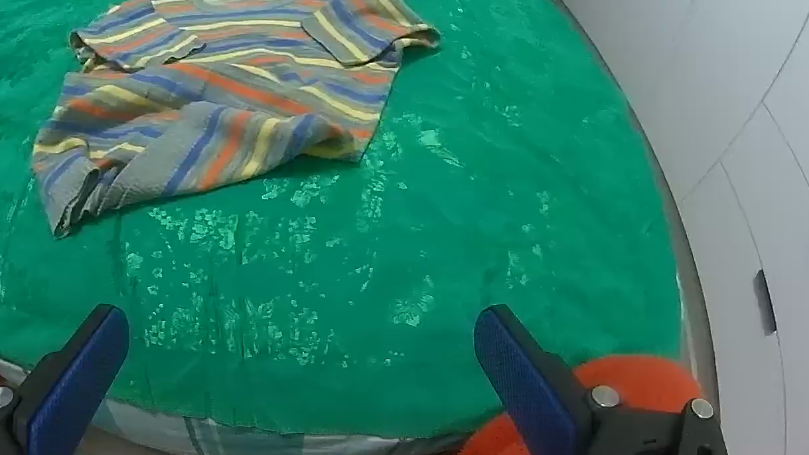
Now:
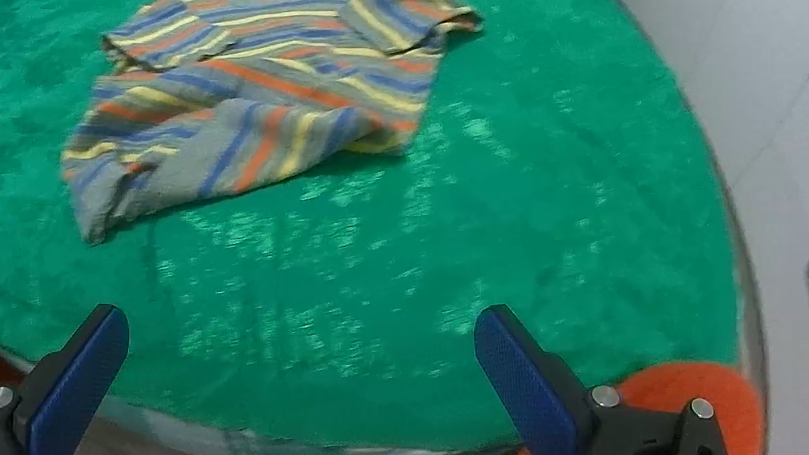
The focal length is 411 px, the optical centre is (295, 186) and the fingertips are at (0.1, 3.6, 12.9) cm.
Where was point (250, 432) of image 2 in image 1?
[212, 420]
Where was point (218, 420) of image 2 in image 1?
[182, 408]
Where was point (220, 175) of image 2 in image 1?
[185, 173]
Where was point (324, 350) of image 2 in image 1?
[283, 340]
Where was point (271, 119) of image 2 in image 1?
[235, 123]
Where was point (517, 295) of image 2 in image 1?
[465, 292]
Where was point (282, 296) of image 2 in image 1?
[243, 289]
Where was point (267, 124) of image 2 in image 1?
[231, 127]
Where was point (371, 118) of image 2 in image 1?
[330, 125]
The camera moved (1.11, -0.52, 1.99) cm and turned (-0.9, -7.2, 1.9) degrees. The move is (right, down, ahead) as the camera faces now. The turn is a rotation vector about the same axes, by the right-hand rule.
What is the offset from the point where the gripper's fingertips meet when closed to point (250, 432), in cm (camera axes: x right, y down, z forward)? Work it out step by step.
Same point in image 1: (212, 420)
Lens distortion: too large to triangulate
Estimated depth ~ 26.8 cm
Right of the camera ~ -3.4 cm
Down from the camera ~ 18.5 cm
From the fingertips = (right, down, depth) - fingertips = (-3.4, 18.5, 26.8) - (0.1, 3.6, 12.9) = (-3.5, 14.9, 13.9) cm
If I closed now, would that point be between the fingertips? no
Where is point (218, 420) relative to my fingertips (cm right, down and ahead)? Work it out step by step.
Same point in image 1: (182, 408)
Lens distortion: too large to triangulate
Estimated depth ~ 27.1 cm
Right of the camera ~ -5.9 cm
Down from the camera ~ 17.7 cm
From the fingertips = (right, down, depth) - fingertips = (-5.9, 17.7, 27.1) - (0.1, 3.6, 12.9) = (-6.0, 14.1, 14.2) cm
If I closed now, would that point be between the fingertips? no
